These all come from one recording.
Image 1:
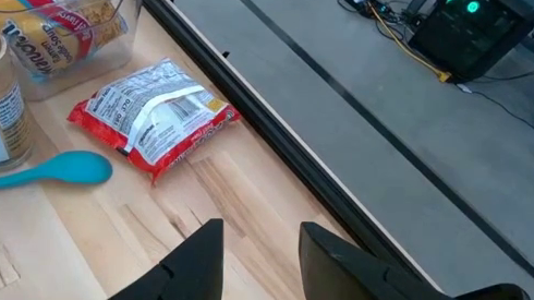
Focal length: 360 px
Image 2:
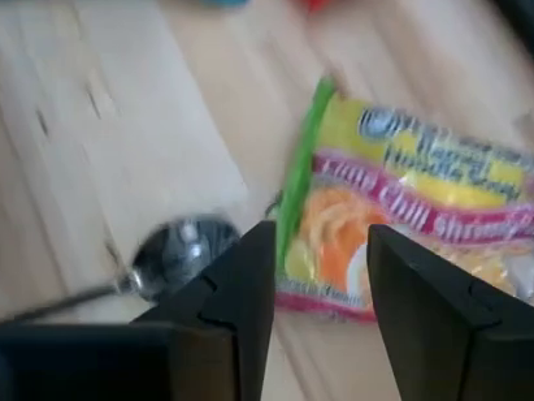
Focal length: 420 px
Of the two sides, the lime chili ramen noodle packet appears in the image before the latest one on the left.
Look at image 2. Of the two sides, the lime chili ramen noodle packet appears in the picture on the right.
